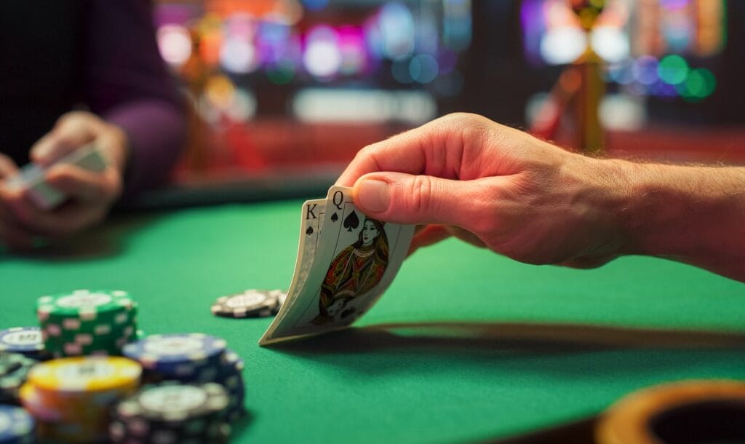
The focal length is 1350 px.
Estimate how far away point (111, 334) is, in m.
0.536
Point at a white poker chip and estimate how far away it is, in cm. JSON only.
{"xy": [247, 304], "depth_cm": 67.4}
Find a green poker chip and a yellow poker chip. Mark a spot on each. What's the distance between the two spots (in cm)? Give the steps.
Green poker chip: at (87, 322), depth ~ 52.8 cm
Yellow poker chip: at (86, 374), depth ~ 49.0 cm
Offset in the image plane ~ 1.8 cm
Depth offset = 52.8 - 49.0 = 3.8 cm
Straight-line distance = sqrt(offset in the image plane**2 + depth offset**2) = sqrt(1.8**2 + 3.8**2) = 4.2 cm
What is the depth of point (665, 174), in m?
0.645
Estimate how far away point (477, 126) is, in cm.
63.3
